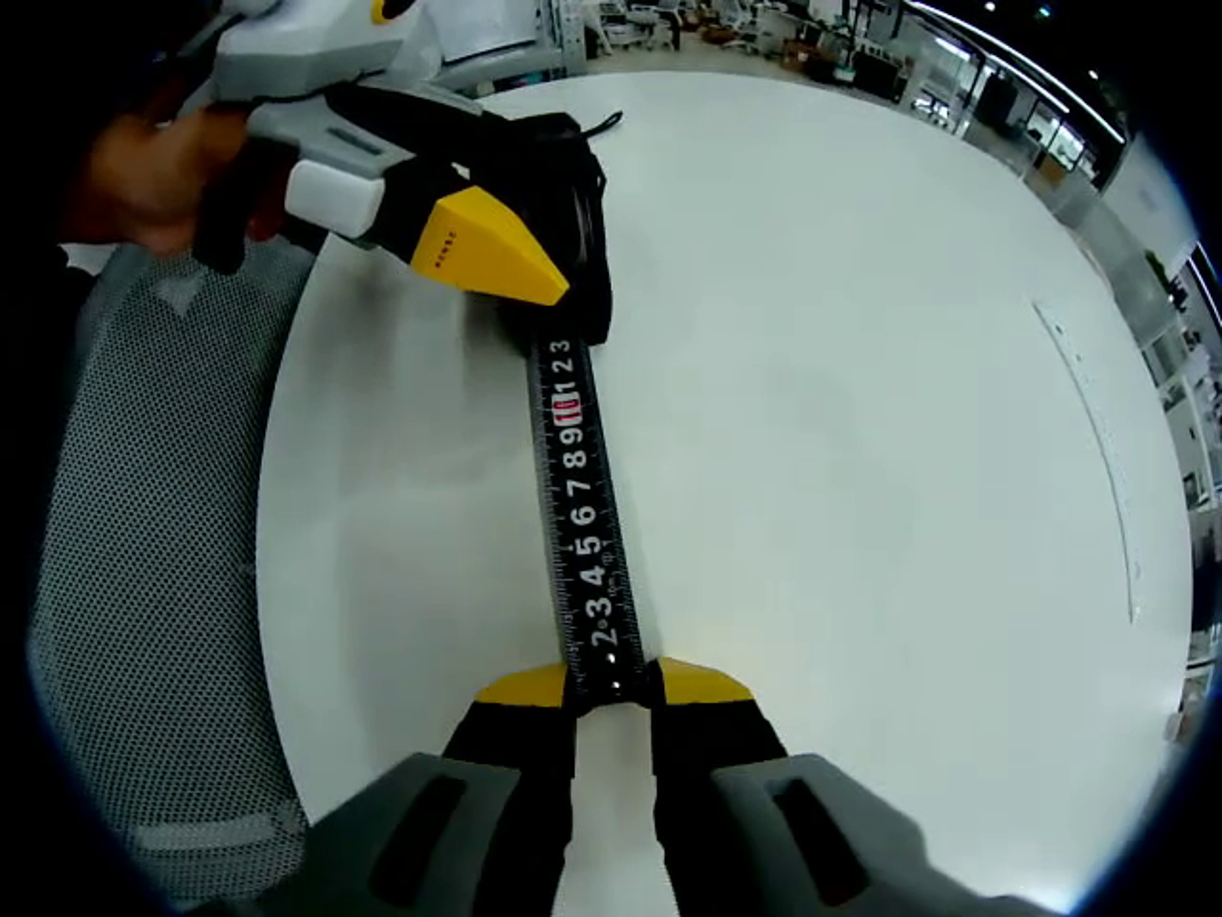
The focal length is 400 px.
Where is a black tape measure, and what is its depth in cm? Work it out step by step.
Pixel: (592, 591)
Opposite edges: (545, 522), (615, 513)
Size in pixels = sqrt((615 - 545)^2 + (522 - 513)^2) = 71 px
Physical size: about 2.2 cm
Depth = focal length * physical size / size in pixels = 400 * 2.2 / 71 = 12.4 cm
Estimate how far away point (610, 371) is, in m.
0.162
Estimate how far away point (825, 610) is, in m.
0.128
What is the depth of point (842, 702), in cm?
11.6
